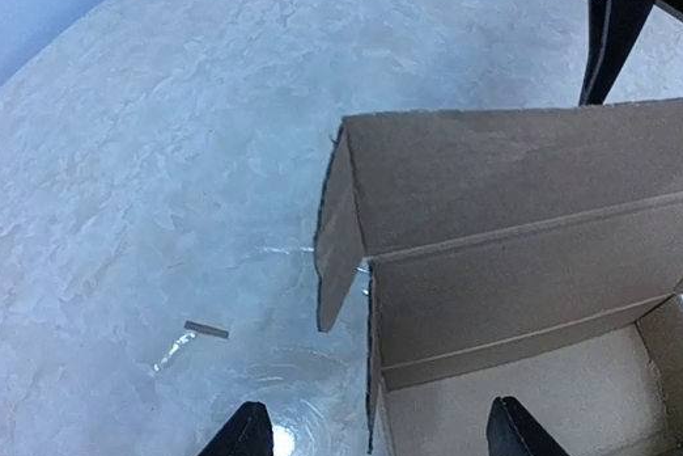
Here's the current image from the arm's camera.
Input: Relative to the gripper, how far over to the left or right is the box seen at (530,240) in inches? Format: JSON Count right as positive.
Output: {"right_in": 2.1}
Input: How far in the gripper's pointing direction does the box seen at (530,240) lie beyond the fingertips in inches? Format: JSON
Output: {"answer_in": 2.7}
